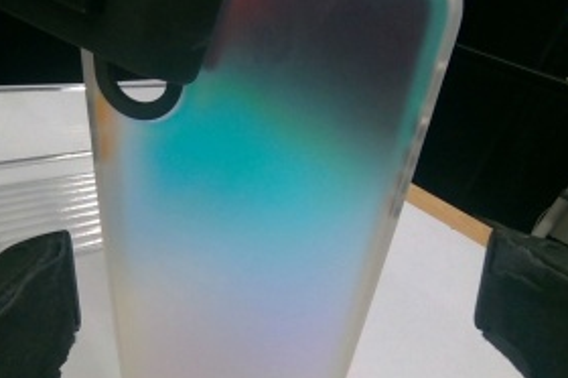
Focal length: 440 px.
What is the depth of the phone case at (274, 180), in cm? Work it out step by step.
Physical size ≈ 7.6 cm
Edges: (97, 124), (395, 219)
Size in the image = √((395 - 97)² + (219 - 124)²) = 313 px
Distance from the camera = focal length × physical size / size in the image = 440 × 7.6 / 313 = 10.7 cm
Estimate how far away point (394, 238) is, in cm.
38.4
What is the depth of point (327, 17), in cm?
8.7
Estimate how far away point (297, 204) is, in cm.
10.9
